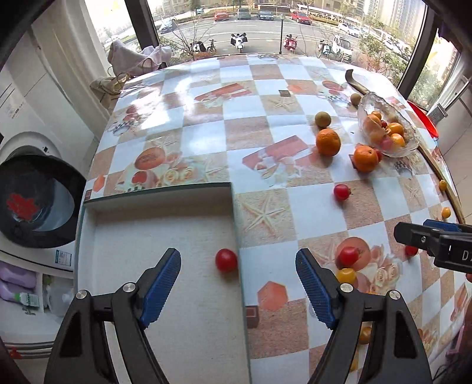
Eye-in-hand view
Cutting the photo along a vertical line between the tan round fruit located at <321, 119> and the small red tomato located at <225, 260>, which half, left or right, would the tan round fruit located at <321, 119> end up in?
Right.
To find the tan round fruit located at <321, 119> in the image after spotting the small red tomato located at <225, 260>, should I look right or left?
Right.
